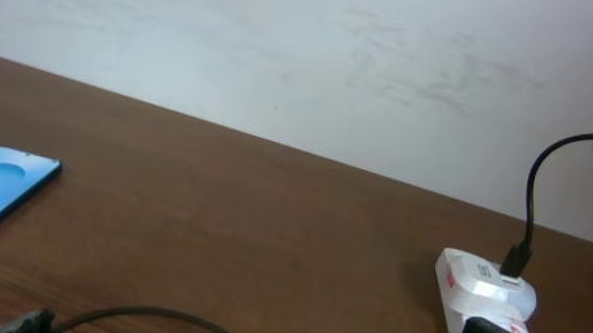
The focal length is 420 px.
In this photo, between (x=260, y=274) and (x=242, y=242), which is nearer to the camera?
(x=260, y=274)

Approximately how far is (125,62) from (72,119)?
13.9 cm

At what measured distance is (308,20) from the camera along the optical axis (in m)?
0.565

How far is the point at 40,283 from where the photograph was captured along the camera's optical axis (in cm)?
28.9

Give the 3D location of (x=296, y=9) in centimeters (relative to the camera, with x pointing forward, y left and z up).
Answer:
(56.2, 0.1, 20.7)

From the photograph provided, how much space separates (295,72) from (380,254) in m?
0.283

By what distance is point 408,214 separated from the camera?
21.62 inches

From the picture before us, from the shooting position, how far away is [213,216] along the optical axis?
16.71 inches

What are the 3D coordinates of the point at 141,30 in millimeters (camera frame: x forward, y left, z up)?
(598, 226, 198)

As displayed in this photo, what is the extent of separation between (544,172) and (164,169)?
511 millimetres

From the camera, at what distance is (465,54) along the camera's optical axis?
558 mm

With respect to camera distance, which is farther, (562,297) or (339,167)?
(339,167)

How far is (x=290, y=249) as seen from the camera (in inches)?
16.23

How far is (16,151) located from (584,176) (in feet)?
2.316

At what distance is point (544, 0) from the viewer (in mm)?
524

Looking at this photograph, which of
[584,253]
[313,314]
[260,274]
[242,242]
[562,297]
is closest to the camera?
[313,314]

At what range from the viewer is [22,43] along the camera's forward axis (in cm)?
62.8

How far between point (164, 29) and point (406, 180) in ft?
1.363

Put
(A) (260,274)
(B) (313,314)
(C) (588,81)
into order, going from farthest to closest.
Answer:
(C) (588,81)
(A) (260,274)
(B) (313,314)

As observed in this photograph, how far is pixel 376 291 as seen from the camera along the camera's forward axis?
393 mm

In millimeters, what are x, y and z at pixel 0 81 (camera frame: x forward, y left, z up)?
(560, 418, 120)

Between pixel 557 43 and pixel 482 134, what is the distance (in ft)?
0.448
